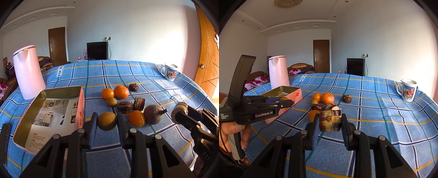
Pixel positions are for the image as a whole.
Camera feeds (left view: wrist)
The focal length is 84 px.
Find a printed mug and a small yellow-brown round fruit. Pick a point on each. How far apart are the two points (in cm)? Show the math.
Printed mug: pixel (170, 73), depth ≈ 38.4 cm
Small yellow-brown round fruit: pixel (107, 121), depth ≈ 10.3 cm
Offset in the image plane ≈ 41.2 cm
Depth offset = 38.4 − 10.3 = 28.1 cm
Total distance = √(offset in the image plane² + depth offset²) = √(41.2² + 28.1²) = 49.9 cm
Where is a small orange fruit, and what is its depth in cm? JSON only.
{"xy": [136, 118], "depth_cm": 16.6}
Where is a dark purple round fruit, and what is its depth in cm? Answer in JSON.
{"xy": [154, 114], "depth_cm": 15.4}
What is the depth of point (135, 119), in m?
0.167
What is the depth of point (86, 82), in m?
0.352
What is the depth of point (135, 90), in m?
0.294
